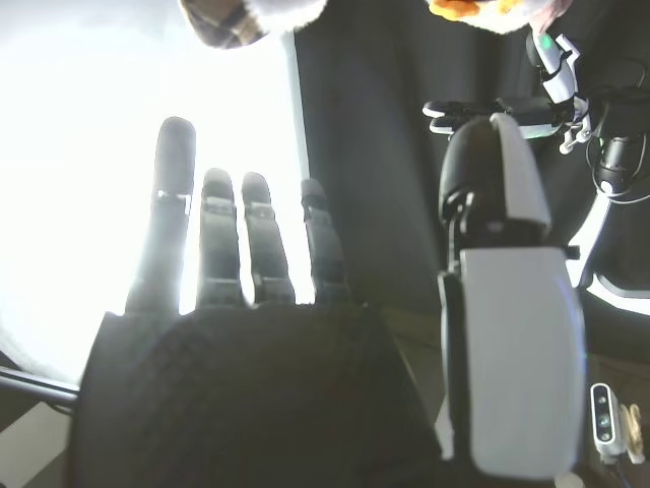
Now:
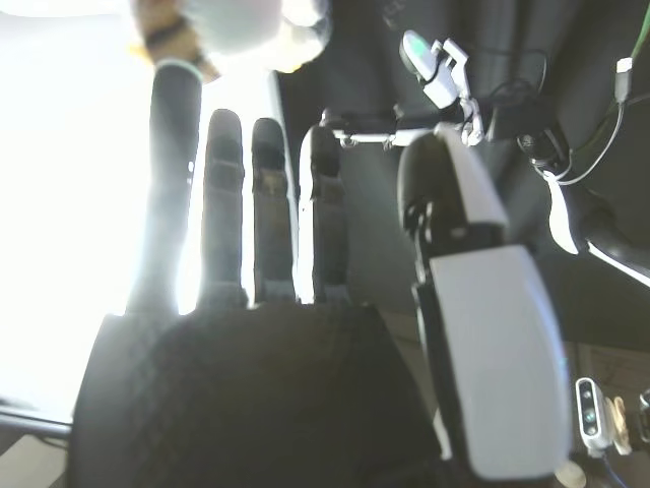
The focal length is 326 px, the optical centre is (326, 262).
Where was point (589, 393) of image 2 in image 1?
[604, 399]
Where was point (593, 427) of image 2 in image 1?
[607, 433]
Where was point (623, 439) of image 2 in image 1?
[637, 447]
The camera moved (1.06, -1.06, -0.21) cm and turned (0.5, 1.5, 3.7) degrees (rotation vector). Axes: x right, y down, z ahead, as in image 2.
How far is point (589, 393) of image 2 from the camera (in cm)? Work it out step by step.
Same point in image 1: (604, 399)
Lens distortion: too large to triangulate
Depth by eye ≈ 32.7 cm
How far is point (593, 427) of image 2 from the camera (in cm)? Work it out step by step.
Same point in image 1: (607, 433)
Lens distortion: too large to triangulate
Depth by eye ≈ 30.2 cm
